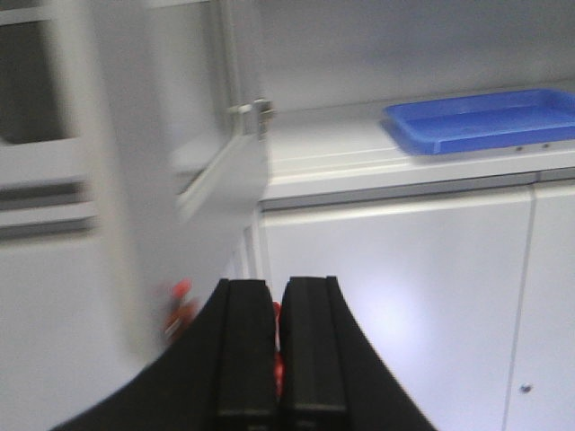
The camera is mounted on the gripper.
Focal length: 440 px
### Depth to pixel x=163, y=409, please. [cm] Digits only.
6.7

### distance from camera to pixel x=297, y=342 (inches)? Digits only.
3.5

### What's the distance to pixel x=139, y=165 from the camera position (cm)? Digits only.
27.4

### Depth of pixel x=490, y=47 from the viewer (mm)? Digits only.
1021

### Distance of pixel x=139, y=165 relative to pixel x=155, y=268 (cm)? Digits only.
6.7

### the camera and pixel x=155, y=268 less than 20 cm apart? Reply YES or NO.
NO

